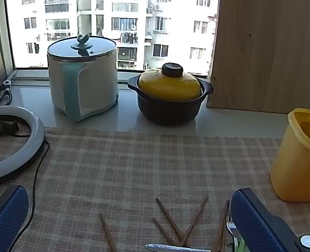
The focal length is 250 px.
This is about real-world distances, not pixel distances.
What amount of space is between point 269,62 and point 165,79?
11.82 inches

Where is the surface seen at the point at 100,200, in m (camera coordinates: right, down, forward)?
(-0.085, 0.121, 0.378)

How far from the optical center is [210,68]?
61.7cm

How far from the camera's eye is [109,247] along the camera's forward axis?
0.31 metres

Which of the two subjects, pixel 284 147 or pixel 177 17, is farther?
pixel 177 17

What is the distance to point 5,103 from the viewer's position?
22.69 inches

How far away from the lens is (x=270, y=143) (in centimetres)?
53.8

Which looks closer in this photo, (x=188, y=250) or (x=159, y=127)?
(x=188, y=250)

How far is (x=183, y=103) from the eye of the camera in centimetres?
51.3

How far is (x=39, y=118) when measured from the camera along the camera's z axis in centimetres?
49.4

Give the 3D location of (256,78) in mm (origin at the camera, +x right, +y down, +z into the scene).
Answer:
(275, -125, 612)

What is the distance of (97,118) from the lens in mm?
562

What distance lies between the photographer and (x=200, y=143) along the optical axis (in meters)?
0.52

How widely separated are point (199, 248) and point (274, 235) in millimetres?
283

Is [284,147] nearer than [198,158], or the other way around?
[284,147]

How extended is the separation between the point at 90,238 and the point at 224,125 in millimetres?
410

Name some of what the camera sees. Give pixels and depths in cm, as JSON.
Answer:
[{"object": "white pot", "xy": [82, 80], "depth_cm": 48.6}, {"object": "metal knife", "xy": [178, 249], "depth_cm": 30.1}, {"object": "yellow lid", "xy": [170, 98], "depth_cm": 52.0}, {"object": "checked cloth", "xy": [86, 170], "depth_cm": 42.6}]

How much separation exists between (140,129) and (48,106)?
24.8 centimetres
